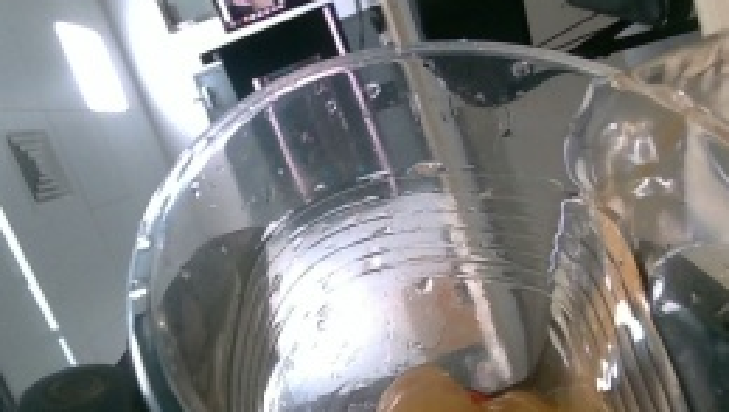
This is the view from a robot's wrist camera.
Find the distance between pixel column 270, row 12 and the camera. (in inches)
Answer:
~69.3 inches
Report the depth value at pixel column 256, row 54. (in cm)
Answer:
~181.8 centimeters
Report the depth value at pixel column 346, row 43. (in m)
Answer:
~1.797 meters
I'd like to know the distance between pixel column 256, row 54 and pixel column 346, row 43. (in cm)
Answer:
~26.7 centimeters
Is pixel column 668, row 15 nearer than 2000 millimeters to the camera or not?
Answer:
yes
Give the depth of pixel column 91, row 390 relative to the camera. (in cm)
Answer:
~6.9 centimeters
